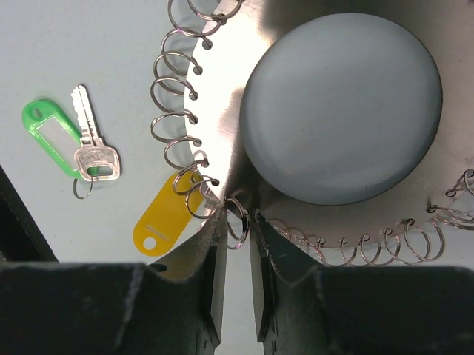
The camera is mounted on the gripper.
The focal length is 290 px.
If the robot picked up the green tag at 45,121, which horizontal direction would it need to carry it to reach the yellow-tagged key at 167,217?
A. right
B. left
A
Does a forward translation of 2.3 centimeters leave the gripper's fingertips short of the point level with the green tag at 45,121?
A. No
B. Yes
B
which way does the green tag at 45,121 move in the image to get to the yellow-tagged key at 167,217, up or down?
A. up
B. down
B
